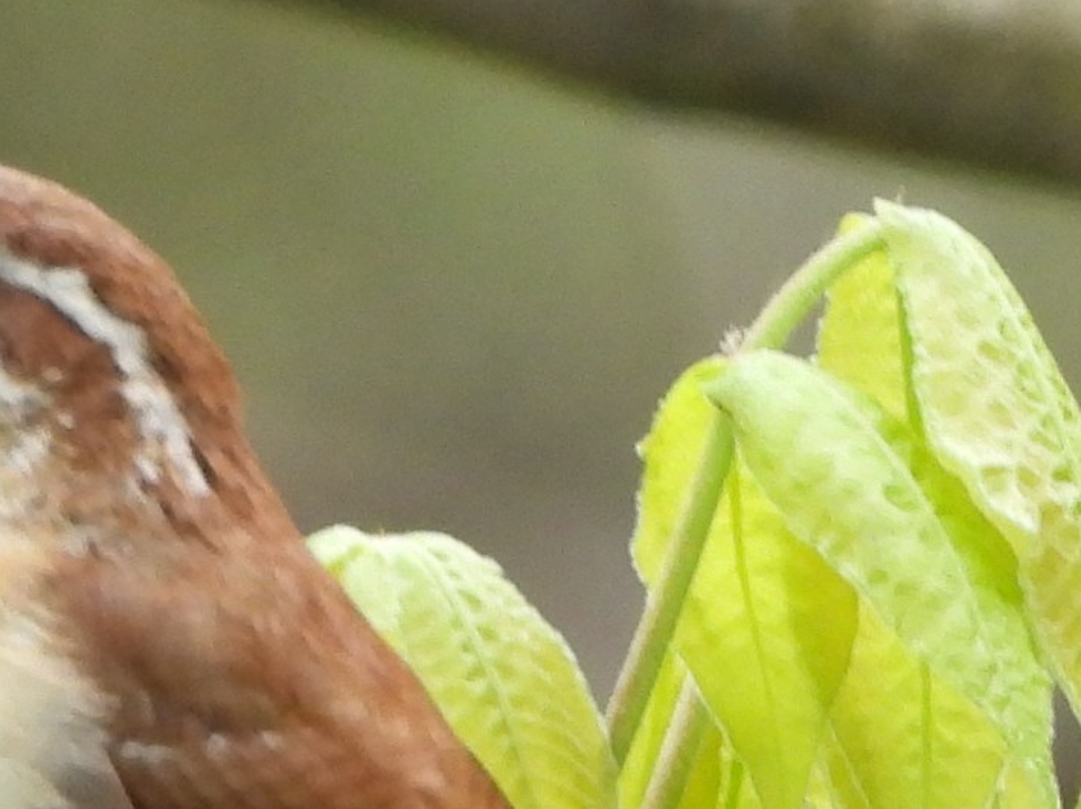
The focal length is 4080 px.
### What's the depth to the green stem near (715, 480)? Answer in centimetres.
28.1 centimetres

